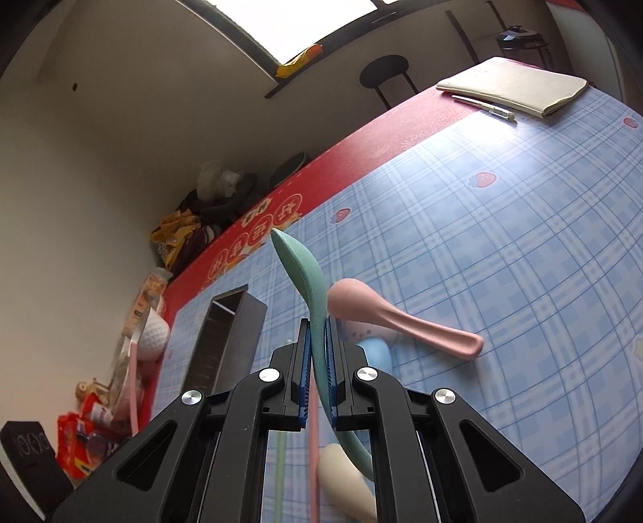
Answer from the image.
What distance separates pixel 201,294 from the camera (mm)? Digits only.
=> 505
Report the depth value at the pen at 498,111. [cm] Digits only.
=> 20.9
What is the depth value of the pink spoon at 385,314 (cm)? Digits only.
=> 17.7
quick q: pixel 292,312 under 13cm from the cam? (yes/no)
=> No
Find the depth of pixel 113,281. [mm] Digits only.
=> 762
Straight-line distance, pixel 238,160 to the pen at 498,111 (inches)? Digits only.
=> 47.9
